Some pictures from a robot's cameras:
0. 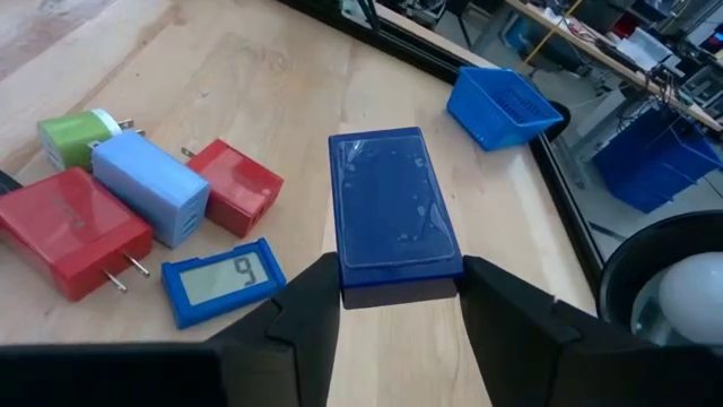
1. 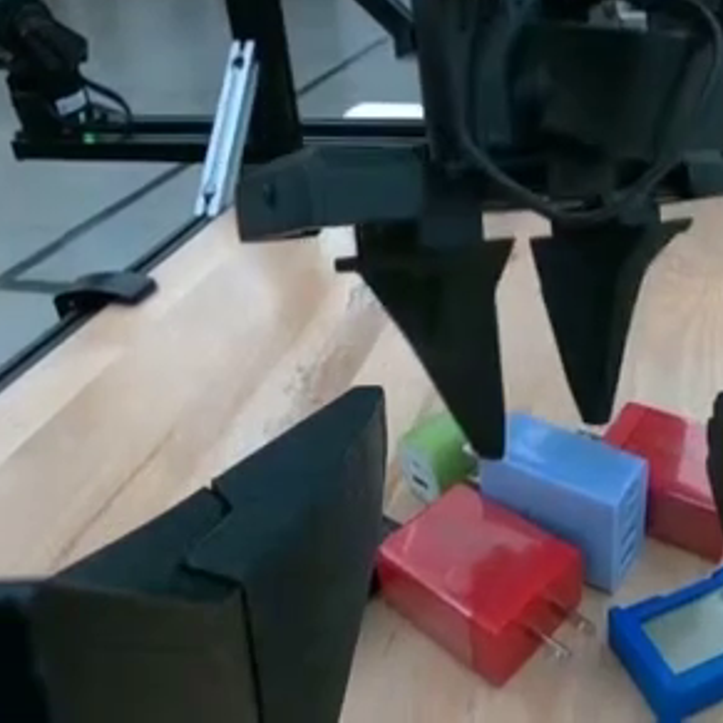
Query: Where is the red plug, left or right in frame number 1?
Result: Right.
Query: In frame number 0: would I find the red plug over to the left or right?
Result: Left.
